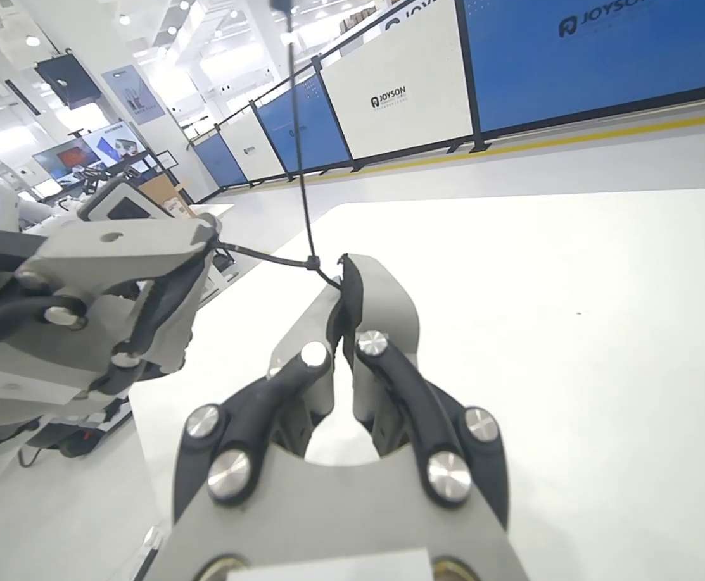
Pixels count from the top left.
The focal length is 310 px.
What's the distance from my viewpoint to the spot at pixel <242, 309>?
0.51 m
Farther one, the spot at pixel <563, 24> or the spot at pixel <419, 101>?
the spot at pixel <419, 101>
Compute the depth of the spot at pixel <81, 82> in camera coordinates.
3.73 m
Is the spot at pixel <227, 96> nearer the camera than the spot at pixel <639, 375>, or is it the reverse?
the spot at pixel <639, 375>
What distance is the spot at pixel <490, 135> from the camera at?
2.18 m
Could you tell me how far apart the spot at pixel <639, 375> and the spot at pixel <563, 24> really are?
2.30 m
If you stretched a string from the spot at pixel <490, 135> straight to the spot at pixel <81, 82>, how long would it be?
5.33 m
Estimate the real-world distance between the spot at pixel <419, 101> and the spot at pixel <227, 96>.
4.23 m
